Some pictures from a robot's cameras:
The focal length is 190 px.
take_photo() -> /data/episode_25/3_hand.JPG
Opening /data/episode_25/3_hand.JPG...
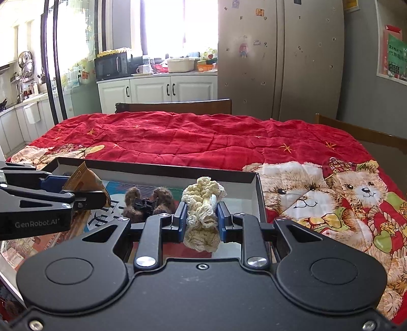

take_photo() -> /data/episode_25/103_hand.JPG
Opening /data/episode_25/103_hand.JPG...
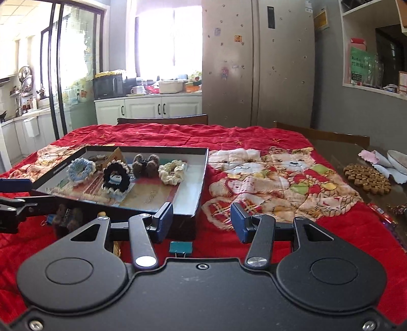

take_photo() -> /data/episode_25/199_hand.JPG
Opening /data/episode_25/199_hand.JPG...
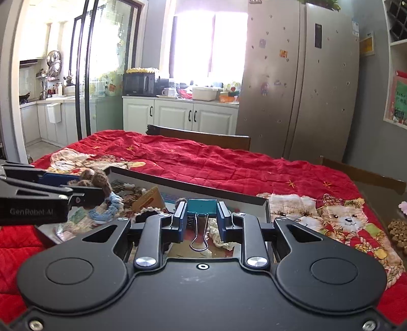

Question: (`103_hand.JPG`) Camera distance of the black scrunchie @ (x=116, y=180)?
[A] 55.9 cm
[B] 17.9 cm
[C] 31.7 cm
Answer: [C] 31.7 cm

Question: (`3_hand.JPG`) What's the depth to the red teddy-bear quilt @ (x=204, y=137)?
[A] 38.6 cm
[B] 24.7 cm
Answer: [A] 38.6 cm

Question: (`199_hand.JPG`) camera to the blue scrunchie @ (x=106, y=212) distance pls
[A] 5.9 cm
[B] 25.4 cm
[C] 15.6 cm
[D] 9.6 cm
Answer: [B] 25.4 cm

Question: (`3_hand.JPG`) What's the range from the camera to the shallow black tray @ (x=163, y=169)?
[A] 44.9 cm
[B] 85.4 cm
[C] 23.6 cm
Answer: [C] 23.6 cm

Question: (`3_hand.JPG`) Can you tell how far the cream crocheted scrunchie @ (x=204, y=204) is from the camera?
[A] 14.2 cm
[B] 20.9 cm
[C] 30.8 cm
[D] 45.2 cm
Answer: [A] 14.2 cm

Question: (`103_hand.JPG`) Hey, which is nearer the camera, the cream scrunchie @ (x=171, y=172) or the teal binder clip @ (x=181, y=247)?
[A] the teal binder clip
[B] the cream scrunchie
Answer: [A] the teal binder clip

